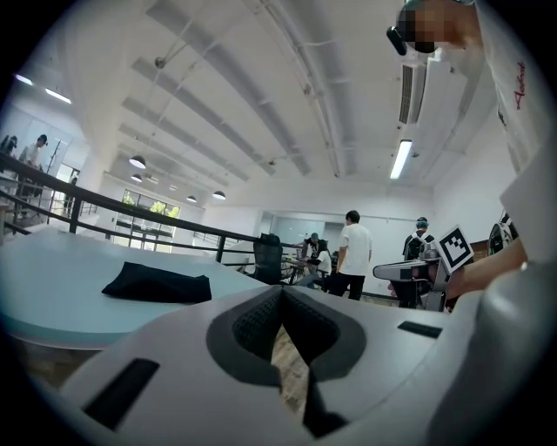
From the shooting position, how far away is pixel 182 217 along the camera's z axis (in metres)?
6.64

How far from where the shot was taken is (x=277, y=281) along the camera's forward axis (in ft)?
6.23

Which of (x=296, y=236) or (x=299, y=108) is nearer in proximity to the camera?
(x=299, y=108)

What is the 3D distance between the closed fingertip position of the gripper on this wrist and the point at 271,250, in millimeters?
2018

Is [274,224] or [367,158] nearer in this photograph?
[367,158]

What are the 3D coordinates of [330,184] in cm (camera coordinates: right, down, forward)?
(174.8, -126.8, 434.2)

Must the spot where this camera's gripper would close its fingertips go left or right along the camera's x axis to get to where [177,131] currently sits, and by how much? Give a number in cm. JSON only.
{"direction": "left", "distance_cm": 338.7}

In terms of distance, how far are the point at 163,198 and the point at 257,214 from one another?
5260 millimetres

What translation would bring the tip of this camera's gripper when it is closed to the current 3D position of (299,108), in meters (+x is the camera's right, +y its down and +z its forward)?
(0.404, -2.411, 2.145)

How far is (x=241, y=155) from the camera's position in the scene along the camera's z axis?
14.767 ft

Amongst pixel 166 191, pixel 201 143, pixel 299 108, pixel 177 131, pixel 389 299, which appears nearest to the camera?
pixel 299 108

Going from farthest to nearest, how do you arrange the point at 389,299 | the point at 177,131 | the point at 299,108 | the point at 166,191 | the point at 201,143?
the point at 166,191, the point at 201,143, the point at 177,131, the point at 389,299, the point at 299,108

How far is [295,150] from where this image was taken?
3.67 m

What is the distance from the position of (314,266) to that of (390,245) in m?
2.45

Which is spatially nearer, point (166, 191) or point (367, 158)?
point (367, 158)

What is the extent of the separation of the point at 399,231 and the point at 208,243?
316.36 inches

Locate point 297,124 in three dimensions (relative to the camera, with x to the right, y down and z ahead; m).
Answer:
(0.403, -2.292, 2.702)

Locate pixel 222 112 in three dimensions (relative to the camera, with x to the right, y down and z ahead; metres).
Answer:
(-1.504, -2.805, 2.689)

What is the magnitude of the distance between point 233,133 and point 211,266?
409.0 cm

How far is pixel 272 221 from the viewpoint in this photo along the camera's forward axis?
6861 mm

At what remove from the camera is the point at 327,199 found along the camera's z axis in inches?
167.21

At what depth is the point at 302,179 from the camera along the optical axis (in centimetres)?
493.6

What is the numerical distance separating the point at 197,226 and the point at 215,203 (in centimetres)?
668.1

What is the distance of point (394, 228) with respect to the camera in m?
3.03

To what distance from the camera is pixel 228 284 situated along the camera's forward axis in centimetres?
63.1

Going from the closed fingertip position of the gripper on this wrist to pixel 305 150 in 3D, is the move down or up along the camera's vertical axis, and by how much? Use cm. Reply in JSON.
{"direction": "up", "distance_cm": 212.7}

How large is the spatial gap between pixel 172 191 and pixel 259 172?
194.26 inches
